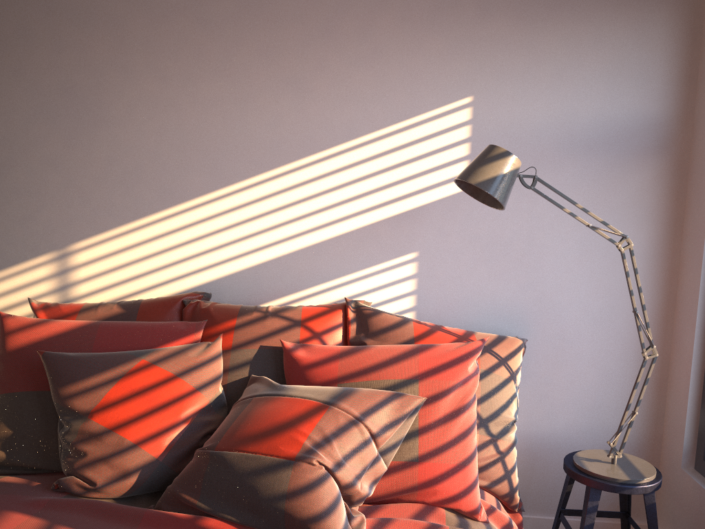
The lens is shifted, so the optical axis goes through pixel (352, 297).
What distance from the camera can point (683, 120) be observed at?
2436 millimetres

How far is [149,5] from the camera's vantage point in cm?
256

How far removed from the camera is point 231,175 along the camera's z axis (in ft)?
8.59

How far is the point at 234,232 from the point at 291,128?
51 centimetres

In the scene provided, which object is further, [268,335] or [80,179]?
[80,179]

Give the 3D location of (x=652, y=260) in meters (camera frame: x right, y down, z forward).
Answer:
(1.24, -0.15, 2.52)

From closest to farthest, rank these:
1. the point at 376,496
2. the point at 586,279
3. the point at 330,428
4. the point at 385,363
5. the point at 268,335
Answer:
the point at 330,428 < the point at 376,496 < the point at 385,363 < the point at 268,335 < the point at 586,279

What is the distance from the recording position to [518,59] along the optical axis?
246 centimetres

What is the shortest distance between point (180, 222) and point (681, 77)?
214 centimetres

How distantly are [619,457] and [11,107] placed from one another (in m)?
2.87

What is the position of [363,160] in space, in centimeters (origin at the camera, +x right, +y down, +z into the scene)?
(5, -58, 256)

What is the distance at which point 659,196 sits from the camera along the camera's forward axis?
248 centimetres

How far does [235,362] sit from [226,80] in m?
1.20

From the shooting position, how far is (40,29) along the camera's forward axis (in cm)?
261

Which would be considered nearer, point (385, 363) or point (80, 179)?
point (385, 363)

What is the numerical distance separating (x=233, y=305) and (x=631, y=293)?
1.50m

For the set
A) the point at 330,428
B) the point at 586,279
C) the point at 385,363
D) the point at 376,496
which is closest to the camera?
the point at 330,428

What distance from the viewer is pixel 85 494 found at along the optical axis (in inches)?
70.0

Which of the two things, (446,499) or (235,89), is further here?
(235,89)

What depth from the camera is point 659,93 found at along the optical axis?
2432 mm

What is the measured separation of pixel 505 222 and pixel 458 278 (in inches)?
12.0

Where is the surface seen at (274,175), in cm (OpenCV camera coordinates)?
(-33, -52, 260)

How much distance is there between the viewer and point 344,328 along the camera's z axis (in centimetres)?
241
